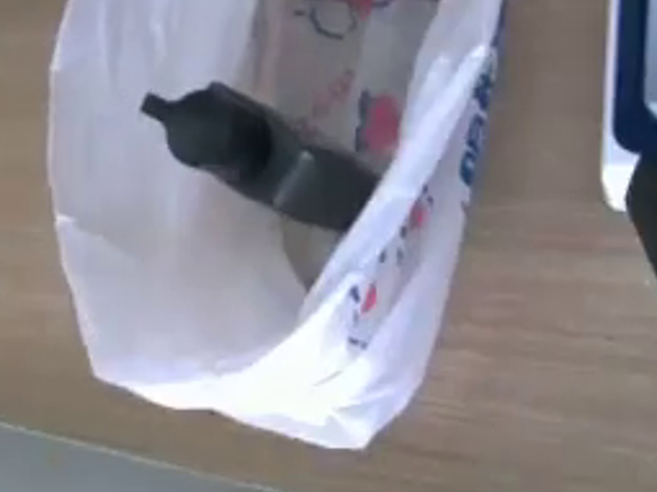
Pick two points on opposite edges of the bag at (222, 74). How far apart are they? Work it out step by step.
Actual span ≈ 20.3 cm
Edge pixels: (58, 46), (484, 119)
Span in the image = √((484 - 58)² + (119 - 46)²) = 432 px
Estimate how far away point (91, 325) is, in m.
0.394
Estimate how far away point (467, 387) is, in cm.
39.5
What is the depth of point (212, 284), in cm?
42.2
